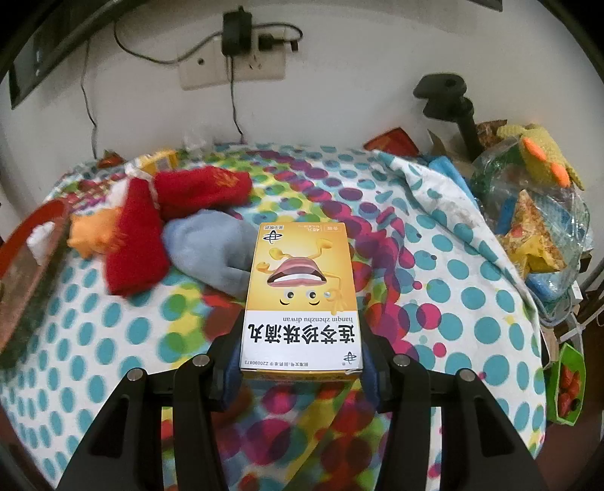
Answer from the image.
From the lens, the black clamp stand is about 8.3 in away.
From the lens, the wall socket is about 9.4 in away.
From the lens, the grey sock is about 5.7 in away.
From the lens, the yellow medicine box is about 4.2 in away.
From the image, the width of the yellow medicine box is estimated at 2.0 in.
